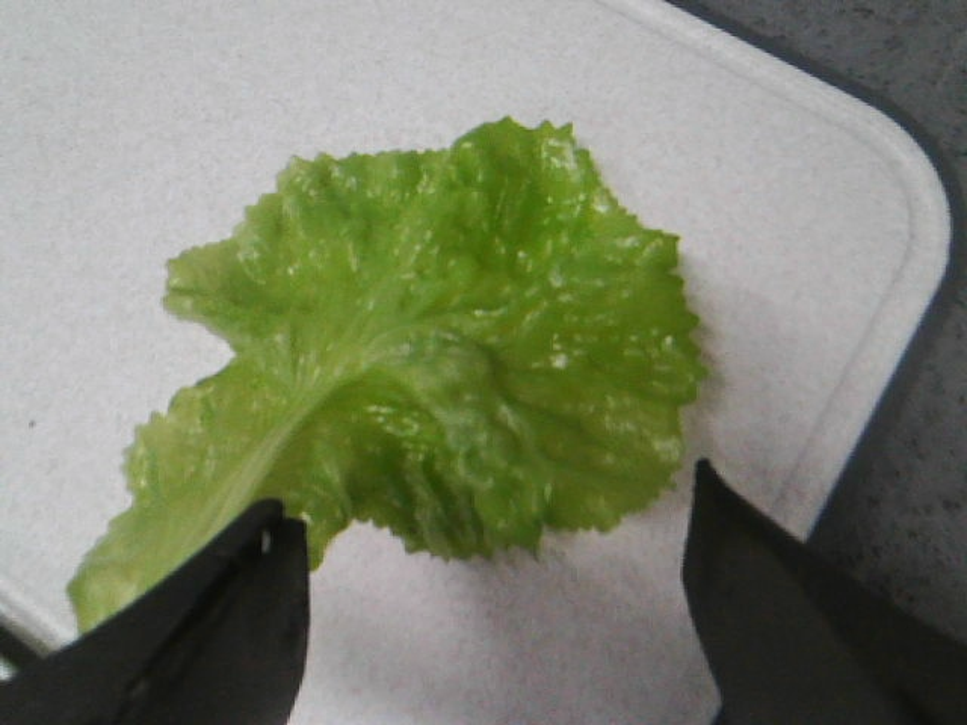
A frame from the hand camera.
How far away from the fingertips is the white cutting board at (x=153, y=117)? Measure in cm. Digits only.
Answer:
16.7
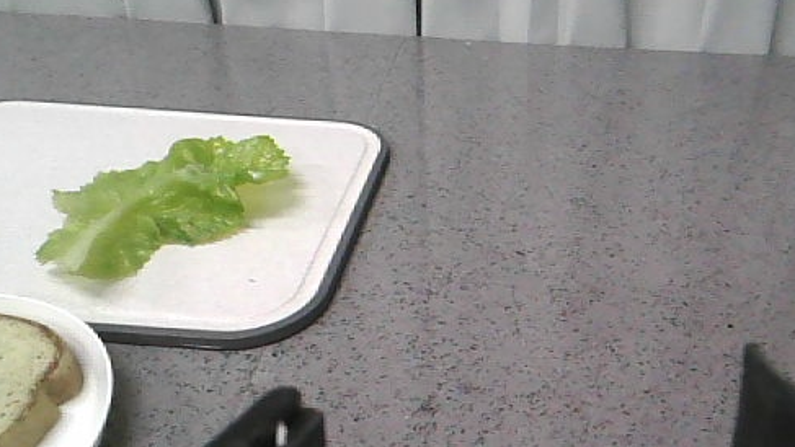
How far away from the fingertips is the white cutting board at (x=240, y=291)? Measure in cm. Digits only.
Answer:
34.1
